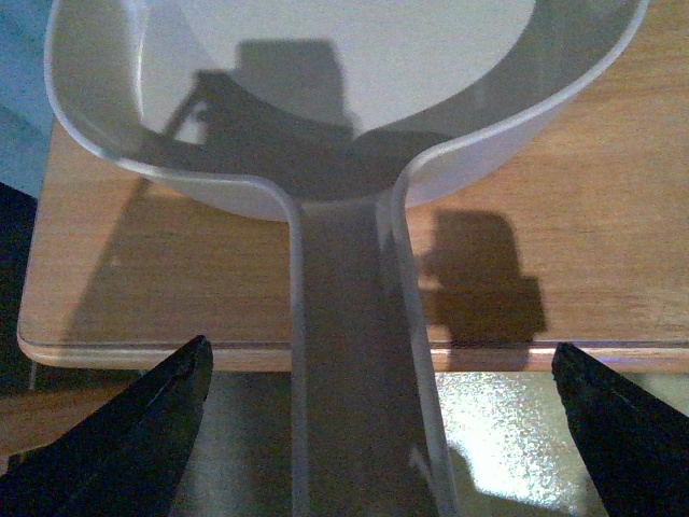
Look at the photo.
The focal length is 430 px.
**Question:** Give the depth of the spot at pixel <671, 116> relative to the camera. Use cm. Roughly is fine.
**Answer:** roughly 18 cm

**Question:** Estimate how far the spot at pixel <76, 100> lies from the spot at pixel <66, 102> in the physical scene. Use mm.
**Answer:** roughly 12 mm

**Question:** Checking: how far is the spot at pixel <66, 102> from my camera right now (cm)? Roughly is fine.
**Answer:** roughly 15 cm

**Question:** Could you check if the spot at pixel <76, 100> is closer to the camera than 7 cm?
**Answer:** no

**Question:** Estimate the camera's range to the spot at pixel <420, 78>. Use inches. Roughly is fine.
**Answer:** roughly 8 in

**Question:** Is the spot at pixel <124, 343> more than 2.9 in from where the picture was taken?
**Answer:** yes

